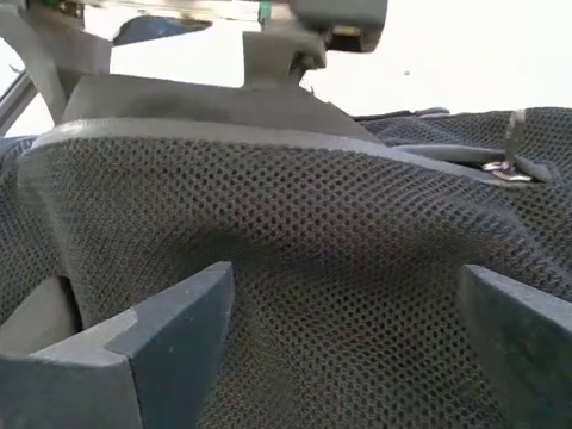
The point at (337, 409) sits 12 centimeters from the camera.
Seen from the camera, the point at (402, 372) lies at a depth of 11 centimeters.
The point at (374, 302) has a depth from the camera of 12 centimeters.
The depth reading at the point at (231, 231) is 13 centimeters.
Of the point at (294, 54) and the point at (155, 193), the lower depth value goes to the point at (155, 193).
